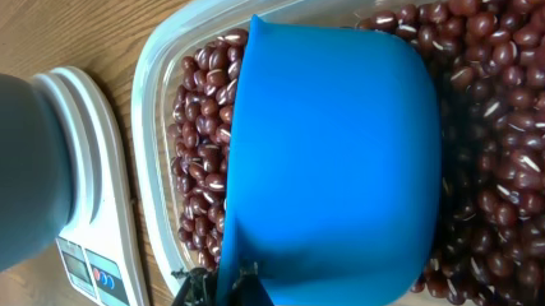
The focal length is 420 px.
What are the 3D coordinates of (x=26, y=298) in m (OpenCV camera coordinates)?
(-0.398, 0.237, 0.637)

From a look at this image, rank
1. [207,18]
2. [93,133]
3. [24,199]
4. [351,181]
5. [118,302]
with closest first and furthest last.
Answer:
1. [351,181]
2. [207,18]
3. [24,199]
4. [93,133]
5. [118,302]

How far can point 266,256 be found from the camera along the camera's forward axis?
0.308ft

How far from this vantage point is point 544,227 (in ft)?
0.334

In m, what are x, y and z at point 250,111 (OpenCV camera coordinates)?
(-0.005, -0.010, 0.094)

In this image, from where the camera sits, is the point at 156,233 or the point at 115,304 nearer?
the point at 156,233

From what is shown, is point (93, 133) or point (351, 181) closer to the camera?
point (351, 181)

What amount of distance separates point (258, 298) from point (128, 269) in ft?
0.887

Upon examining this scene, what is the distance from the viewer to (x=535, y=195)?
102mm

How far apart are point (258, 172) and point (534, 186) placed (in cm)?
6.5

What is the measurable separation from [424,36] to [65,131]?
269 millimetres

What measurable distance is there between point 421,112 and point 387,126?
0.037ft

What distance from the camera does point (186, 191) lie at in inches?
5.90

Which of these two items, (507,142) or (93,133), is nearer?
(507,142)

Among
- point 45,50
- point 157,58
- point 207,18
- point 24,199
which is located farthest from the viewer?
point 45,50

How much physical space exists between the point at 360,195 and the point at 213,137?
0.059 meters

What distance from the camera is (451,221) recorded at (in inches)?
4.61

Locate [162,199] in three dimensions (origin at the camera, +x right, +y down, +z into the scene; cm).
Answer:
(-4.4, 1.9, 16.3)

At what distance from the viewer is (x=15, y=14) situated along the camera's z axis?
0.456 metres

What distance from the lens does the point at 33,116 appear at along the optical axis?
0.281 m

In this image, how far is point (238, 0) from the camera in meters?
0.113

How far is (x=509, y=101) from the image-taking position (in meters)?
0.103

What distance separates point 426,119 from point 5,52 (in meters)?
0.574
